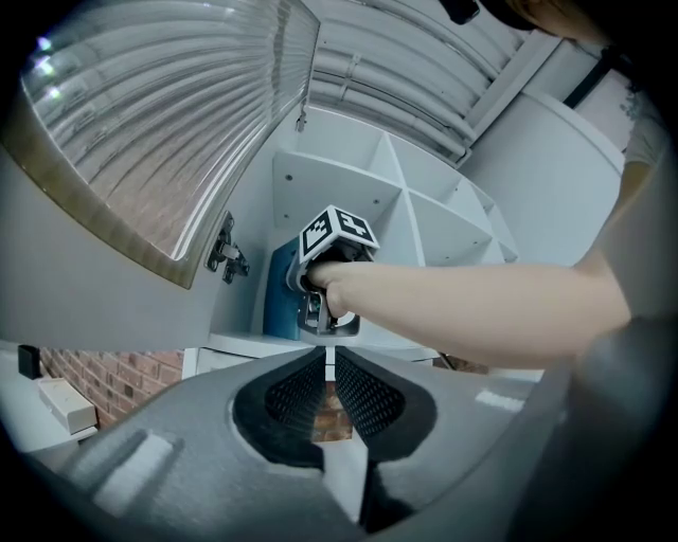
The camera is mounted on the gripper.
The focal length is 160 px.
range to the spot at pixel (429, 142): 933 mm
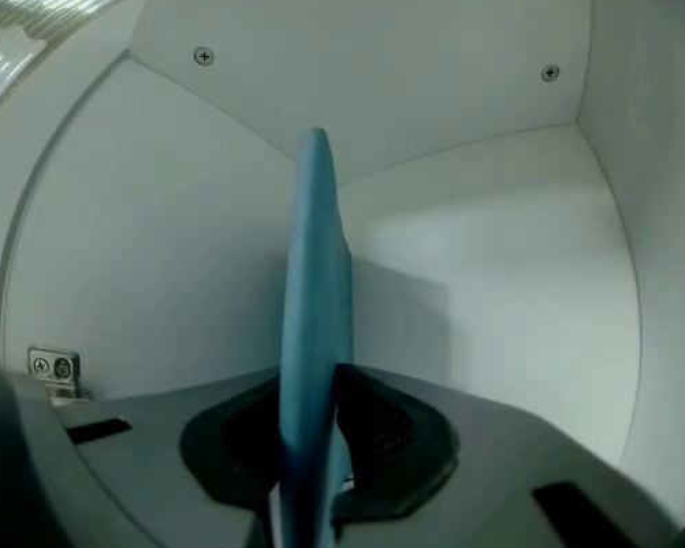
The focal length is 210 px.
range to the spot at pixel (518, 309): 121 mm
